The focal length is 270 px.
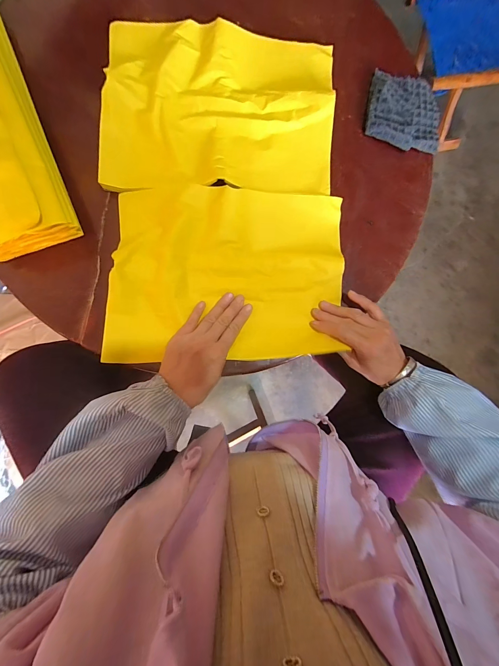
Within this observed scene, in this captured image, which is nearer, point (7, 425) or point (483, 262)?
point (7, 425)

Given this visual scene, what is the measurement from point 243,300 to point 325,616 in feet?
1.103

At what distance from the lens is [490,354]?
1.038 metres

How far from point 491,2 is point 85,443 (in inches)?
52.73

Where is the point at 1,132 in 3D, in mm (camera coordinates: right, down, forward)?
(-311, -251, 342)

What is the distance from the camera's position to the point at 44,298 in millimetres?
394

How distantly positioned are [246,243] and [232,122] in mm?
188

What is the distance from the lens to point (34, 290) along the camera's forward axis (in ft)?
1.301

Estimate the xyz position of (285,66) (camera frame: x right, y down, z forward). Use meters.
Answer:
(0.057, -0.422, 0.432)

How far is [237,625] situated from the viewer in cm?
16.4

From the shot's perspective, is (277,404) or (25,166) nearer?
(25,166)

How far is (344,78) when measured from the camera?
44.8 centimetres

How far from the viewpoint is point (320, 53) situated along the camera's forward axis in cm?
43.5

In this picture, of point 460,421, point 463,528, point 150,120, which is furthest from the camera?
point 150,120

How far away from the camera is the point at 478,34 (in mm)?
694

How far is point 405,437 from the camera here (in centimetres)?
40.7

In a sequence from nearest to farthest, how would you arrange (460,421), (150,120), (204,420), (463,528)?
(463,528)
(460,421)
(150,120)
(204,420)

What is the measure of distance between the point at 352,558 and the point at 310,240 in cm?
37.5

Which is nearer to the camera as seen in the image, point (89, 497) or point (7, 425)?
point (89, 497)

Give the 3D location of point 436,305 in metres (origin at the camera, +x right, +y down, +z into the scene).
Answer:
(0.690, -0.100, 1.005)

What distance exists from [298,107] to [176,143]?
7.74 inches

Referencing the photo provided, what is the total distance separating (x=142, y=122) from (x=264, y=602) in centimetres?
55.6

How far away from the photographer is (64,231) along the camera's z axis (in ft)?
1.227
